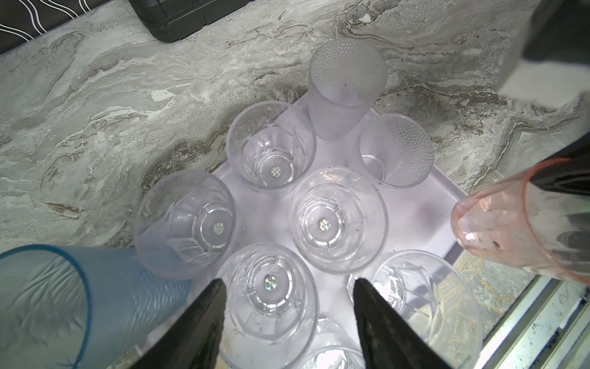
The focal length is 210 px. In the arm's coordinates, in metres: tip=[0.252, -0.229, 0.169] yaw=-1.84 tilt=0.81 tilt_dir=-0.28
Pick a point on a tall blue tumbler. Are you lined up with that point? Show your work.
Tall blue tumbler: pixel (111, 301)
Spot straight below the gripper: (289, 267)
Gap right in the image ≈ -0.103 m
Gap up in the image ≈ -0.009 m
Image right, in the arm's axes = (cos(yaw), sin(yaw)) = (cos(-1.84), sin(-1.84)) = (-0.266, -0.964)
Image up, in the arm's axes = (-sin(yaw), cos(yaw)) = (0.964, -0.266)
Move = gap right · image right + gap up · image up = -0.103 · (-0.266, -0.964) + (-0.009) · (0.964, -0.266) = (0.019, 0.102) m
Target = tip + move = (0.252, -0.229) + (0.019, 0.102) = (0.271, -0.127) m
Distance to move = √(0.019² + 0.102²) = 0.104 m
Lined up (within 0.02 m)? 0.104 ≥ 0.02, so no
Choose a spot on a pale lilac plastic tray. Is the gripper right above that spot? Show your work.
Pale lilac plastic tray: pixel (421, 205)
Spot straight below the gripper: (289, 267)
Gap right in the image ≈ 0.167 m
Gap up in the image ≈ 0.067 m
Image right, in the arm's axes = (cos(yaw), sin(yaw)) = (cos(-1.84), sin(-1.84)) = (-0.266, -0.964)
Image up, in the arm's axes = (-sin(yaw), cos(yaw)) = (0.964, -0.266)
Move = gap right · image right + gap up · image up = 0.167 · (-0.266, -0.964) + 0.067 · (0.964, -0.266) = (0.020, -0.179) m
Target = tip + move = (0.252, -0.229) + (0.020, -0.179) = (0.272, -0.408) m
Distance to move = √(0.020² + (-0.179)²) = 0.180 m
Lined up (within 0.02 m)? 0.180 ≥ 0.02, so no
